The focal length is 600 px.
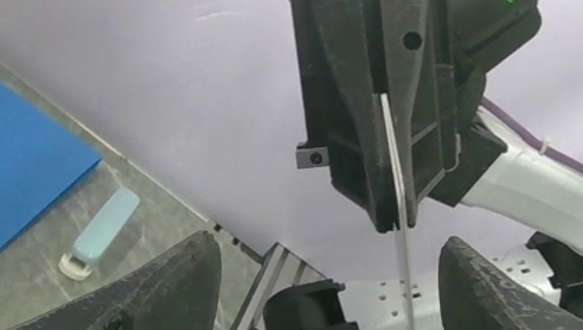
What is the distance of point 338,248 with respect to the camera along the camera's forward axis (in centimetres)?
82.1

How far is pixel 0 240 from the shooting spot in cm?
54.7

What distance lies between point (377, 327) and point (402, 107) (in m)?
0.31

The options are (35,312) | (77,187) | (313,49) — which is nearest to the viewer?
(313,49)

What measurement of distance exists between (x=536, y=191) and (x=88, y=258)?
0.39m

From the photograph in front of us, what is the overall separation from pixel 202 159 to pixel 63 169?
202mm

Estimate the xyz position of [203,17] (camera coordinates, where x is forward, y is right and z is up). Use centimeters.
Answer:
(74.5, -10.4, 17.8)

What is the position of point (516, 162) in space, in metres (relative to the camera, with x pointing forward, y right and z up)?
(0.418, 0.162, 0.002)

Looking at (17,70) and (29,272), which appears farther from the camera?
(17,70)

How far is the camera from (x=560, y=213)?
454mm

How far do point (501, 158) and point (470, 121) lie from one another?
4.9 cm

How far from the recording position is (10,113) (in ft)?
2.18

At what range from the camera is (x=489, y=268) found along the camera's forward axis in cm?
11.6

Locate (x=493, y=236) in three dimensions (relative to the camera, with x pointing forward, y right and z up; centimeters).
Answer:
(76.4, 26.5, -9.3)

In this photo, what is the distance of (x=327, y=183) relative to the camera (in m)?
0.79

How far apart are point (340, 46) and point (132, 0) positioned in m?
0.57

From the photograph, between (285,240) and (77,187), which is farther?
(285,240)

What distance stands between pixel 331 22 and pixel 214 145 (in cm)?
56.5

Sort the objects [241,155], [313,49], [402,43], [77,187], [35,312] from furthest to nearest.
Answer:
[241,155]
[77,187]
[35,312]
[313,49]
[402,43]

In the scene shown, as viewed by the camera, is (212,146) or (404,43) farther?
(212,146)

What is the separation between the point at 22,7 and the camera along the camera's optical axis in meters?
0.79

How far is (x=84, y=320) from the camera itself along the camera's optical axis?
9.4cm

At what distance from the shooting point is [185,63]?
30.40 inches
